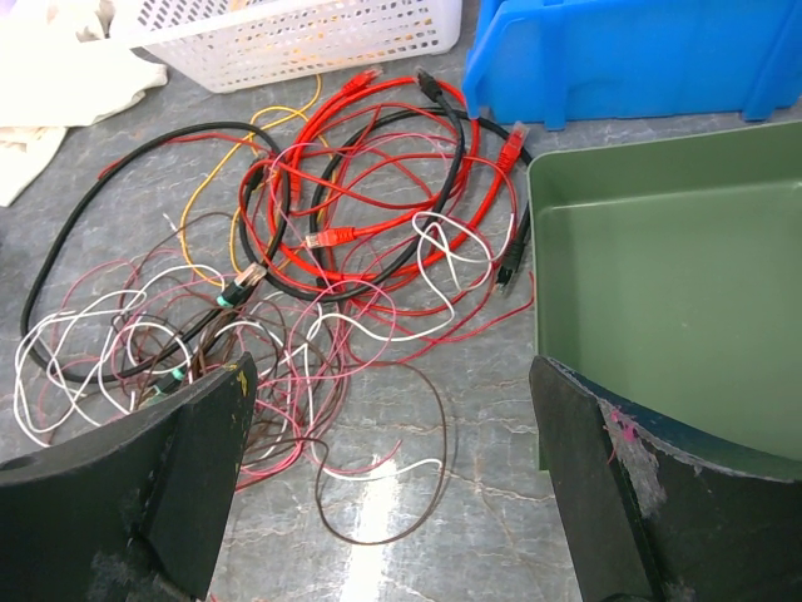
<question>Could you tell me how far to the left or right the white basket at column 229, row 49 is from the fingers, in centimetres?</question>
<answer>For the white basket at column 229, row 49: 15.0cm to the left.</answer>
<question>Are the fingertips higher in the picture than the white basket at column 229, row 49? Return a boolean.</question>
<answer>False.</answer>
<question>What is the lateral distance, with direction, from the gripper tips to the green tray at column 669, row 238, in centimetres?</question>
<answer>Roughly 18.5cm to the right for the green tray at column 669, row 238.</answer>
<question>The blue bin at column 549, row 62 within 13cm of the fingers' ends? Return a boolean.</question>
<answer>False</answer>
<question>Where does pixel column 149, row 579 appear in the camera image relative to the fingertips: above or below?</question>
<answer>In the camera image, pixel column 149, row 579 is below the fingertips.</answer>
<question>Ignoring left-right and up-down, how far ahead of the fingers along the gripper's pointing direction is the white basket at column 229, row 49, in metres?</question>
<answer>Approx. 0.385m.</answer>
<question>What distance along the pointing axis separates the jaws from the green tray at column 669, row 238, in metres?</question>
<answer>0.162m along the approach axis.</answer>
